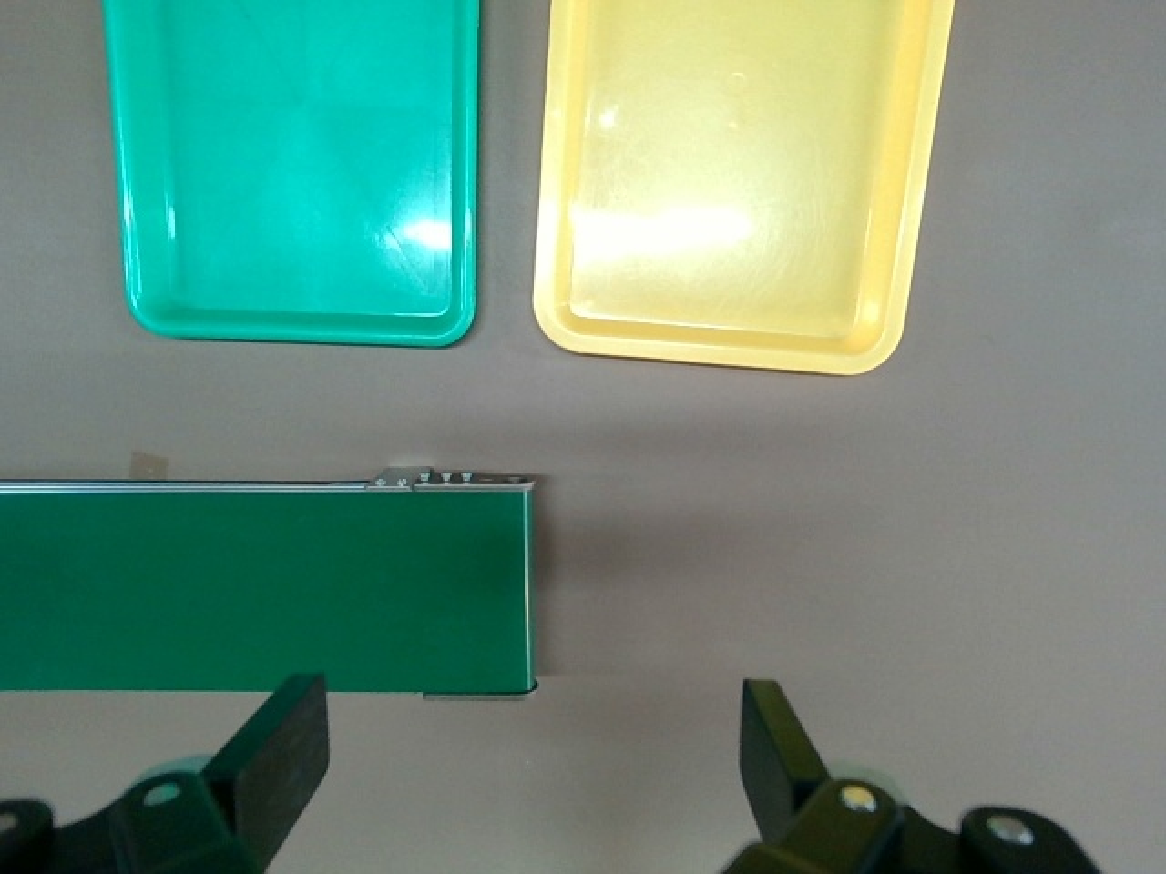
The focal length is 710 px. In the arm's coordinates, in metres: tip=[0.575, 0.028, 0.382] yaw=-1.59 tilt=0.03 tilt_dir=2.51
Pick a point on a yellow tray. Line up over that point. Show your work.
Yellow tray: pixel (736, 182)
Going straight down, the gripper lands at: (577, 447)
Gap right in the picture ≈ 0.119 m
Gap up in the picture ≈ 0.193 m
Picture right, in the arm's axes = (cos(yaw), sin(yaw)) = (cos(-1.59), sin(-1.59)) = (-0.019, -1.000)
Picture up, in the arm's axes = (-sin(yaw), cos(yaw)) = (1.000, -0.019)
Move = gap right × picture right + gap up × picture up = 0.119 × (-0.019, -1.000) + 0.193 × (1.000, -0.019) = (0.191, -0.123) m
Target = tip + move = (0.575, 0.028) + (0.191, -0.123) = (0.766, -0.095) m
Length of the move = √(0.191² + (-0.123)²) = 0.227 m
Already lined up (within 0.02 m)? 0.227 ≥ 0.02, so no
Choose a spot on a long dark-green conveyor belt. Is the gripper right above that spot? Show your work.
Long dark-green conveyor belt: pixel (255, 583)
Going straight down, the gripper lands at: (577, 447)
Gap right in the picture ≈ -0.225 m
Gap up in the picture ≈ -0.084 m
Picture right, in the arm's axes = (cos(yaw), sin(yaw)) = (cos(-1.59), sin(-1.59)) = (-0.019, -1.000)
Picture up, in the arm's axes = (-sin(yaw), cos(yaw)) = (1.000, -0.019)
Move = gap right × picture right + gap up × picture up = -0.225 × (-0.019, -1.000) + (-0.084) × (1.000, -0.019) = (-0.080, 0.227) m
Target = tip + move = (0.575, 0.028) + (-0.080, 0.227) = (0.495, 0.255) m
Length of the move = √((-0.080)² + 0.227²) = 0.241 m
Lined up (within 0.02 m)? 0.241 ≥ 0.02, so no
